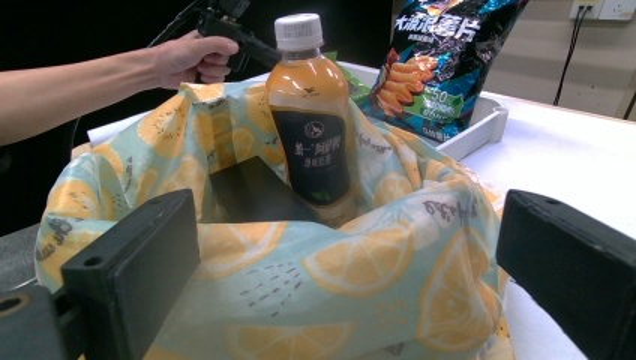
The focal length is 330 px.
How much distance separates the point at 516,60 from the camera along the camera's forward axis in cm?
134.9

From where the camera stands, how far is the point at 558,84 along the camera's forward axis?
1277mm

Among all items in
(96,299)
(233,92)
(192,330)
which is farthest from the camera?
(233,92)

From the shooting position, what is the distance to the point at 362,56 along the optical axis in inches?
58.30

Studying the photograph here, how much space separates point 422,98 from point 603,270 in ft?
1.05

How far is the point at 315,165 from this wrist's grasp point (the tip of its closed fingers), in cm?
13.2

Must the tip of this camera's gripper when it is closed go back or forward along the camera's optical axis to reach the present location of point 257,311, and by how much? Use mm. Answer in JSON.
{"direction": "back", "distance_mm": 21}

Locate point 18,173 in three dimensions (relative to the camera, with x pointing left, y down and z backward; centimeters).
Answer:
(116.3, -2.5, -126.0)

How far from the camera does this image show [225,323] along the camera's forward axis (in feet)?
0.30

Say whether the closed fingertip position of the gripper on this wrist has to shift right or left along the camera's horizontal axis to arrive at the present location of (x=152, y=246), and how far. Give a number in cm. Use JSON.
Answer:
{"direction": "left", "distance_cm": 4.2}

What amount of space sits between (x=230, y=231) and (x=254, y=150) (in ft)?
0.66

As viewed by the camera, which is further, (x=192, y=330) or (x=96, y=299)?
(x=192, y=330)

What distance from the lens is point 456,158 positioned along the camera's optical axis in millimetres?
339

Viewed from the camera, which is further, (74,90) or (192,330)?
(74,90)

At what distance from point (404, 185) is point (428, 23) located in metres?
0.23

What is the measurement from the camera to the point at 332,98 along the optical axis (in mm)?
218

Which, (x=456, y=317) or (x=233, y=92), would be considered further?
(x=233, y=92)

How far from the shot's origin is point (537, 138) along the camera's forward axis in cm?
36.8

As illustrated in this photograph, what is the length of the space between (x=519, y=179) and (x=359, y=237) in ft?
0.91

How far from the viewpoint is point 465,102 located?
1.151 feet

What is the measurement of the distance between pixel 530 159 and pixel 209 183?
1.040 feet

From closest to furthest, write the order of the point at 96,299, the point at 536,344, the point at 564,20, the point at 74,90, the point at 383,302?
the point at 96,299, the point at 383,302, the point at 536,344, the point at 74,90, the point at 564,20

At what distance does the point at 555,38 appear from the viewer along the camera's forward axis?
3.997 ft

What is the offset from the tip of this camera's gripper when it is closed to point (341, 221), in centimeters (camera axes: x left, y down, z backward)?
(-1.1, 2.8, -16.0)

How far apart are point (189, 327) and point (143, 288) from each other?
0.071 ft

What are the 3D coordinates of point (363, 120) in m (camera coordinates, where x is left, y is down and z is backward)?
(-0.035, -0.045, -0.247)

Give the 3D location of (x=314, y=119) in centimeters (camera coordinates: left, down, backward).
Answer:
(0.2, -4.1, -22.0)
